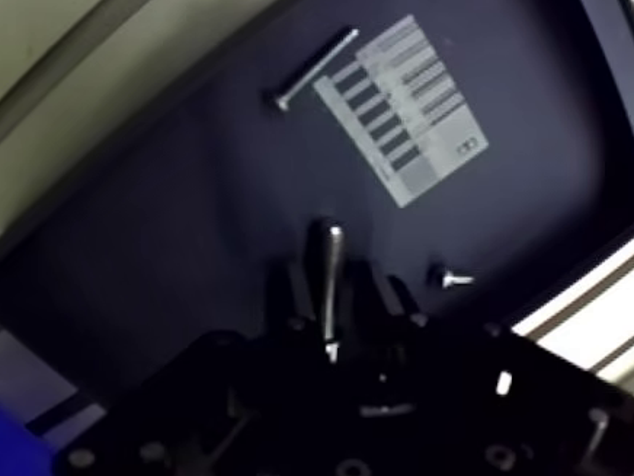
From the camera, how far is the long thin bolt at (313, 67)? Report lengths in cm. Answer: Along the camera's viewing axis, the long thin bolt at (313, 67) is 14.9 cm out.
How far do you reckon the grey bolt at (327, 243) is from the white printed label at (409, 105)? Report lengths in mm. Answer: distance from the grey bolt at (327, 243) to the white printed label at (409, 105) is roughly 50 mm
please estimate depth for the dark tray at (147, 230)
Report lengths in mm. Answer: The estimated depth of the dark tray at (147, 230) from the camera is 170 mm.
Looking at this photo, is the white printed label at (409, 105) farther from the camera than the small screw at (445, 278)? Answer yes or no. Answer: no
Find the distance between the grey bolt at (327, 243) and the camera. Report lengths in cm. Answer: In this image, the depth of the grey bolt at (327, 243) is roughly 17.6 cm.
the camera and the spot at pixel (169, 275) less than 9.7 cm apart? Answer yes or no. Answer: no
